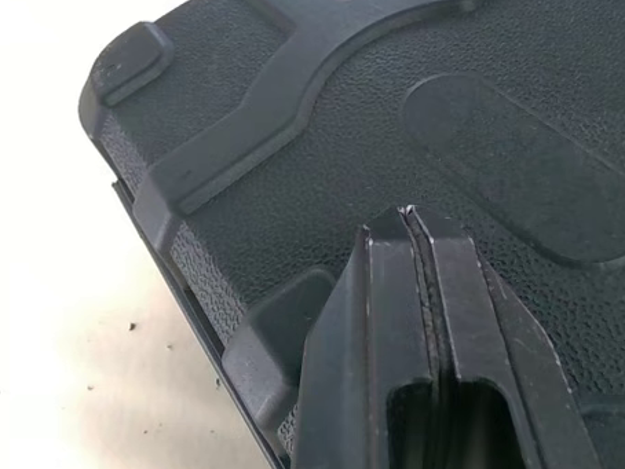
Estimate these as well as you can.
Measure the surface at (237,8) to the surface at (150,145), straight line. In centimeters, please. 5.2 cm
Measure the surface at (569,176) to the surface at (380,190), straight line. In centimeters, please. 3.8 cm
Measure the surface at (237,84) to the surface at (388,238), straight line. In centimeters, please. 7.7 cm
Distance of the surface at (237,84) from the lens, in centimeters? 13.9 cm
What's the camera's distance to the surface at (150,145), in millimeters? 137 mm
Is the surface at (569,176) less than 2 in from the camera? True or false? false
